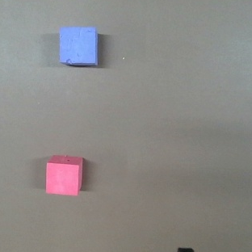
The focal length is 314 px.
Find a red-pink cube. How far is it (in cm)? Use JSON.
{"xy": [64, 175], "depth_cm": 57.7}
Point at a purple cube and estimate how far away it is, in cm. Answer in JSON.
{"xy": [78, 46], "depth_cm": 52.7}
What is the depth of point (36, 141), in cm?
62.3
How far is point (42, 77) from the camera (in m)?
0.598
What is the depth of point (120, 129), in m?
0.612
